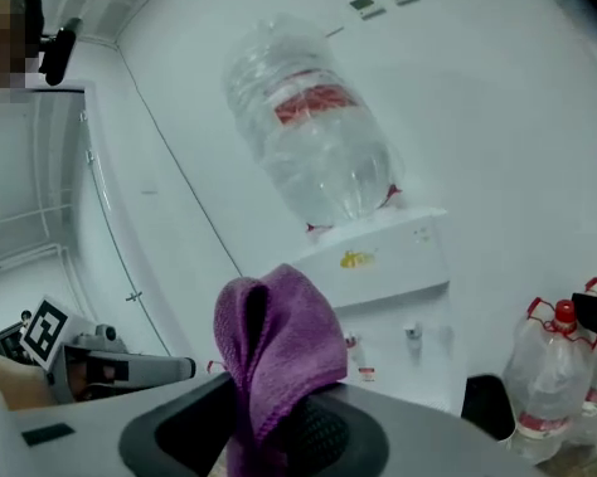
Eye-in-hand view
Input: Under 20 centimeters from the camera, the spot at (272, 359)?
Output: yes
Input: Check whether the spot at (321, 356) lies at a greater depth than the spot at (237, 209).
Output: no
Input: please estimate depth for the spot at (169, 375)
Round it. Tell me briefly.
Output: Somewhere near 12 centimeters.
